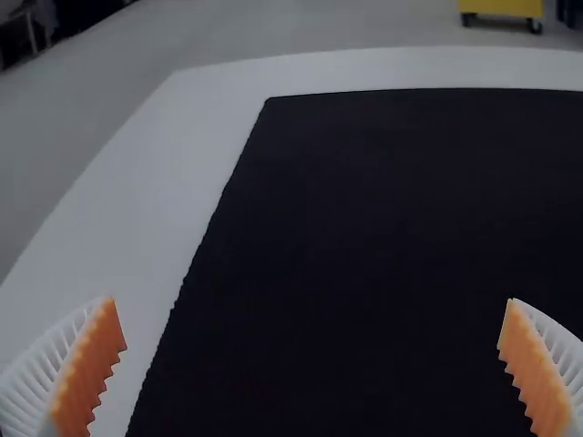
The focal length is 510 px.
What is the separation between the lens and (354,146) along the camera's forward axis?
1.881 ft

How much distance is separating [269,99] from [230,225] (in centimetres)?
31.3

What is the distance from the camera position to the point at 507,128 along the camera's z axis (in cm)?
56.7

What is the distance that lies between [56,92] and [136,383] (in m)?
4.443

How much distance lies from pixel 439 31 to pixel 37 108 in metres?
3.415

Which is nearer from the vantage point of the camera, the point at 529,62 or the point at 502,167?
the point at 502,167

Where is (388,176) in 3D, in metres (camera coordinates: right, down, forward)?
(0.076, -0.053, 0.512)

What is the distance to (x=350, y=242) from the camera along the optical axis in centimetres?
43.7

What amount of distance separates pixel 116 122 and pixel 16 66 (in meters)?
4.186

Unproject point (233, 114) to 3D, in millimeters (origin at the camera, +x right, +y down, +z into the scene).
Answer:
(-117, -164, 705)

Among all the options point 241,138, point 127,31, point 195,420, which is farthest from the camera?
point 127,31

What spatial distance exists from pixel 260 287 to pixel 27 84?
17.709ft

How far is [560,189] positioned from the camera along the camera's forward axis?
0.452 meters

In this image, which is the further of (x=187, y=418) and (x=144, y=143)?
(x=144, y=143)

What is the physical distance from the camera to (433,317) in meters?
0.354

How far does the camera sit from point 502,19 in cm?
337.6

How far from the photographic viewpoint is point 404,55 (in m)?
0.821

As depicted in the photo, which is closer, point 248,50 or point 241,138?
point 241,138

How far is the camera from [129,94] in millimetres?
3345

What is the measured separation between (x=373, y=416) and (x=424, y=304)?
10.3 centimetres

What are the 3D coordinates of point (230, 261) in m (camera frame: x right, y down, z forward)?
(-0.073, 0.030, 0.438)

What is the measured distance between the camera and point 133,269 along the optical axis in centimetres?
44.7

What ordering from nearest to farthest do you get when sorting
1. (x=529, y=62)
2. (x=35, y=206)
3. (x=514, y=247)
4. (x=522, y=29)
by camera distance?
(x=514, y=247) → (x=529, y=62) → (x=35, y=206) → (x=522, y=29)
